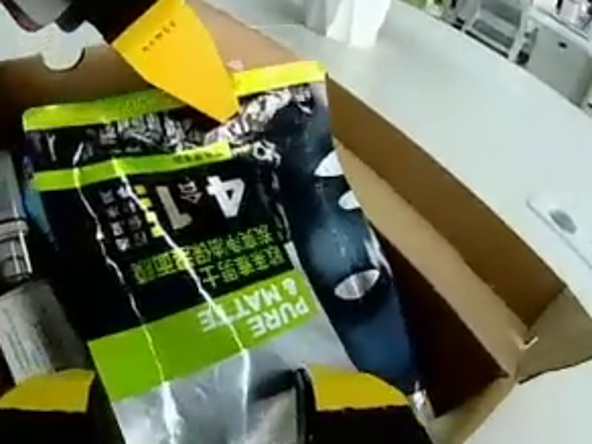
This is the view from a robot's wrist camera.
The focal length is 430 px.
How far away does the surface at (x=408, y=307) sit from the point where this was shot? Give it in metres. 0.17
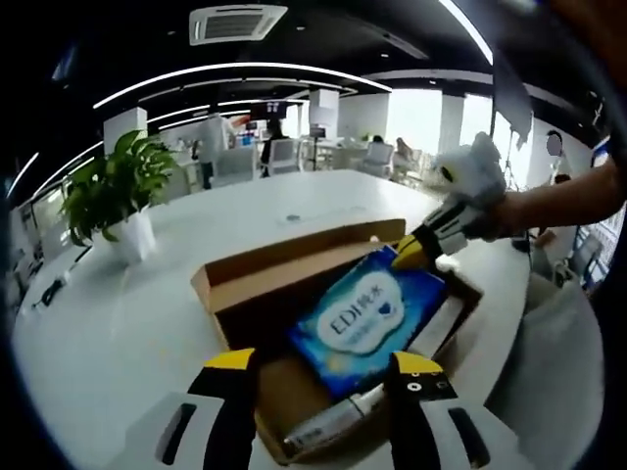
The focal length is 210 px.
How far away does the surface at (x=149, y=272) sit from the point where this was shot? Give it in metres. 0.35
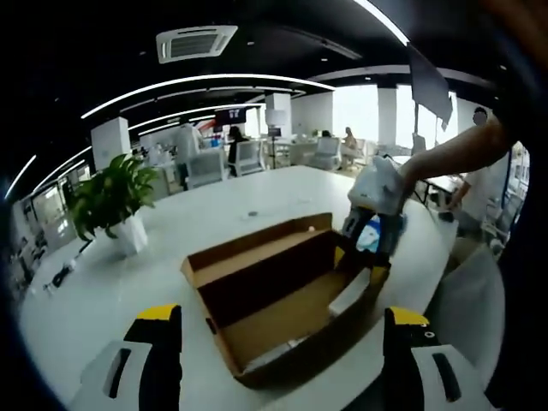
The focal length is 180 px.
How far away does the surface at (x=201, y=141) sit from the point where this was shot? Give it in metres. 2.43
